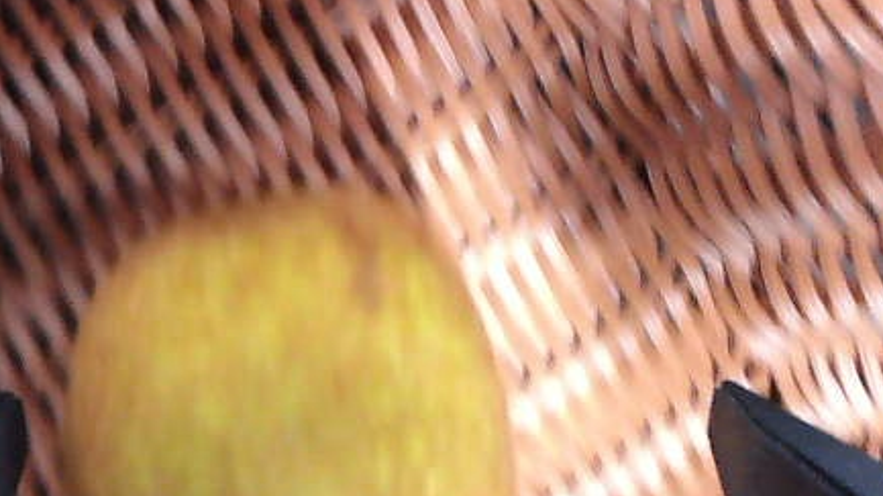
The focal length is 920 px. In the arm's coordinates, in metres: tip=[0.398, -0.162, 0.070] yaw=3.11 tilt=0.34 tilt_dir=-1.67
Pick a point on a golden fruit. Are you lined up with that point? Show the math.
Golden fruit: at (290, 437)
Going straight down, the gripper lands at: (379, 413)
Gap right in the picture ≈ -0.011 m
Gap up in the picture ≈ 0.001 m
Picture right, in the arm's axes = (cos(yaw), sin(yaw)) = (cos(3.11), sin(3.11)) = (-1.000, 0.032)
Picture up, in the arm's axes = (-sin(yaw), cos(yaw)) = (-0.032, -1.000)
Move = gap right × picture right + gap up × picture up = -0.011 × (-1.000, 0.032) + 0.001 × (-0.032, -1.000) = (0.011, -0.001) m
New position = tip + move = (0.398, -0.162) + (0.011, -0.001) = (0.409, -0.163) m
Length of the move = √(0.011² + (-0.001)²) = 0.011 m
Lined up (within 0.02 m)? 0.011 < 0.02, so yes
